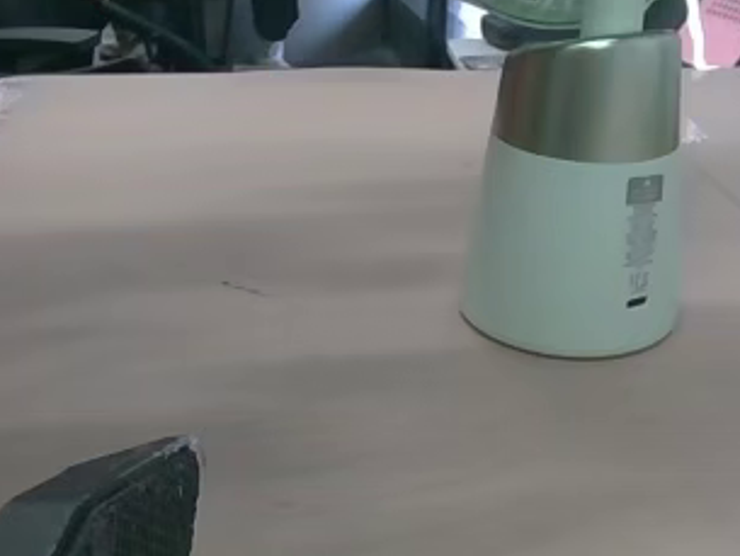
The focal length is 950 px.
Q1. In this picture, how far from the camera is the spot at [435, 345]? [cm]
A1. 32.1cm

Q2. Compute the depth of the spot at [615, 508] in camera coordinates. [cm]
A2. 24.0cm

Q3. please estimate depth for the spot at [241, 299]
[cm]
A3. 35.7cm

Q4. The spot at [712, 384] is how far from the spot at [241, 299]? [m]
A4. 0.172m

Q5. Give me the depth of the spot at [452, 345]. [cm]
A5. 32.1cm

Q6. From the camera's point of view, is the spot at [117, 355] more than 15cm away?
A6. Yep

